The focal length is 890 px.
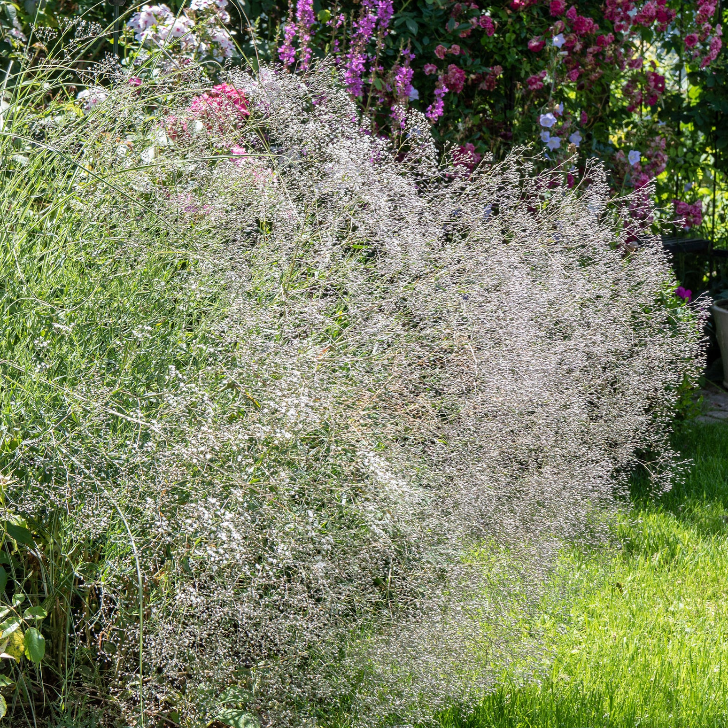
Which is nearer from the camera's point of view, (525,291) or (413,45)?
(525,291)

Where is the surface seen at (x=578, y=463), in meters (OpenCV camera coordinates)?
(0.57, 0.27, 2.37)

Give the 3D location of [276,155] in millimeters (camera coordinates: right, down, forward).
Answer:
(-215, -511, 2165)

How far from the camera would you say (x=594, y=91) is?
4626 mm

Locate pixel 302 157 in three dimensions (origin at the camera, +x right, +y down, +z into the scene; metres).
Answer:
(-0.19, -0.63, 2.71)

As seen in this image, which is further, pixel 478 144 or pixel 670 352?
pixel 478 144

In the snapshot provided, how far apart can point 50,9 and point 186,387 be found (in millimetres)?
2529

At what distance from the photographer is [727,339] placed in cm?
506

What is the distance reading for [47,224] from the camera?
1.90 meters

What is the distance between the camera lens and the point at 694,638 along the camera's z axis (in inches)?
95.7

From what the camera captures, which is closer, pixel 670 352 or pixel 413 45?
pixel 670 352

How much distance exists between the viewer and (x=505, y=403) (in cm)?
217

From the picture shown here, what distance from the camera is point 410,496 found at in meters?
1.69

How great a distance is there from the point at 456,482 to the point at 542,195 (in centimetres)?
233

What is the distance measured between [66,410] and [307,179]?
996 mm

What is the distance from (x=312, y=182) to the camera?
2374mm

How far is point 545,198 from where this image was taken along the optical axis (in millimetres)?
3654

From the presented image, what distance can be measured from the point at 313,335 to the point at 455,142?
2.33 metres

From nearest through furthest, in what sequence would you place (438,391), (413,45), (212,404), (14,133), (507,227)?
(212,404), (14,133), (438,391), (507,227), (413,45)

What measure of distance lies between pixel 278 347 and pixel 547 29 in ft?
10.5

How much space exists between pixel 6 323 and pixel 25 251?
0.59ft

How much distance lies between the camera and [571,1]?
15.3ft

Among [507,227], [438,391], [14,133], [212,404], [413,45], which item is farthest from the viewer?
[413,45]
